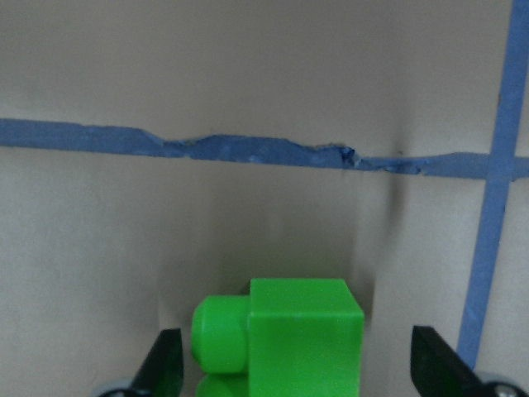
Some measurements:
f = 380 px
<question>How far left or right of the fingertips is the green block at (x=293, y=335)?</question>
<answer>Left 0.3 cm.</answer>
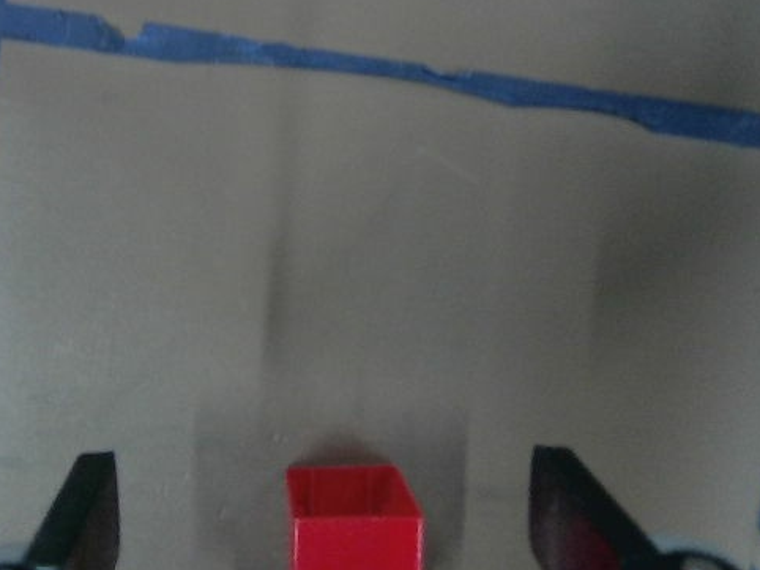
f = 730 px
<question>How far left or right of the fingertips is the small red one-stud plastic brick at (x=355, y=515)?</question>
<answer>Right 0.9 cm.</answer>
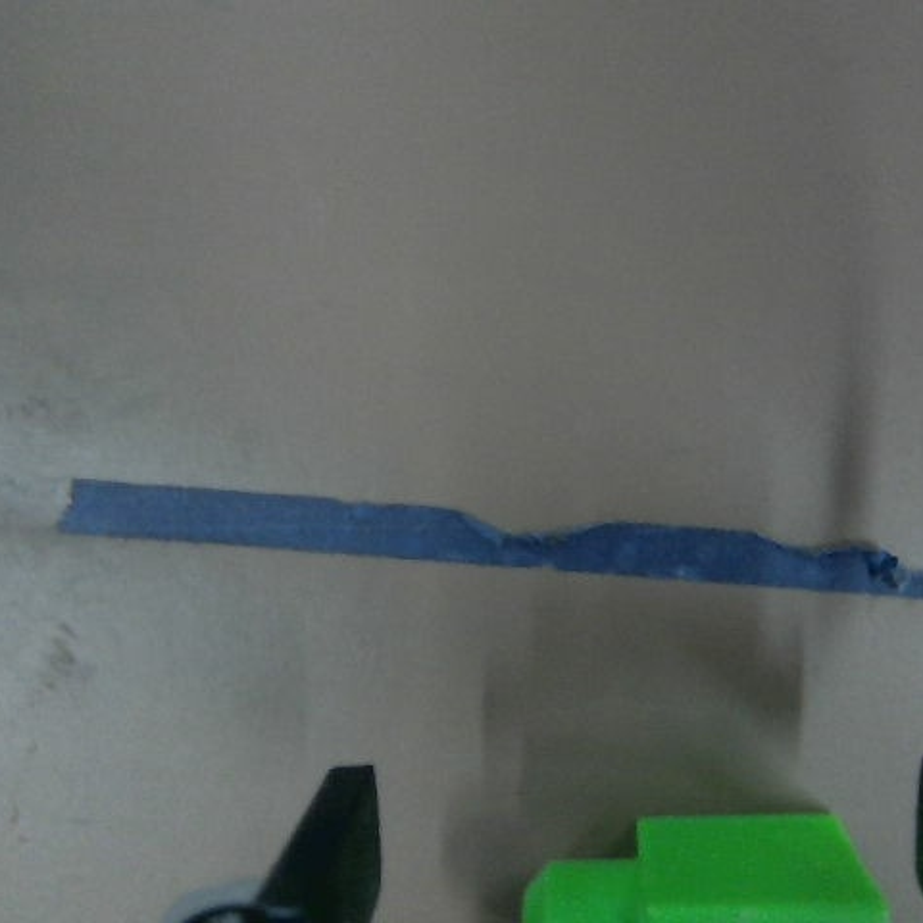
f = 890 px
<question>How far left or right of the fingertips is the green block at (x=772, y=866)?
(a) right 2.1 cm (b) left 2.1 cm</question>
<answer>a</answer>
